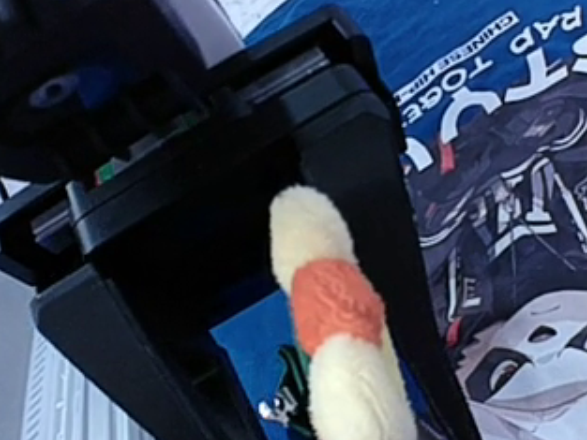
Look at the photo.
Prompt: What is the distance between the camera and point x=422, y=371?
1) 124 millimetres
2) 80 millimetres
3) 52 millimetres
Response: 1) 124 millimetres

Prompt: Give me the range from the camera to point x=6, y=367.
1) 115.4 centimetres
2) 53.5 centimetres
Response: 2) 53.5 centimetres

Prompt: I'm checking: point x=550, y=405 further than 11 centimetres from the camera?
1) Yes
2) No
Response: 1) Yes

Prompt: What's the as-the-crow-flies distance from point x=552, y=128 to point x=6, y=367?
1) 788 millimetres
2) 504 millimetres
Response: 2) 504 millimetres

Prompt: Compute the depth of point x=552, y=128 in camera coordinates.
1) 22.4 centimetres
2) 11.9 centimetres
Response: 1) 22.4 centimetres

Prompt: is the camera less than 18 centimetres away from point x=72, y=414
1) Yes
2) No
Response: 2) No

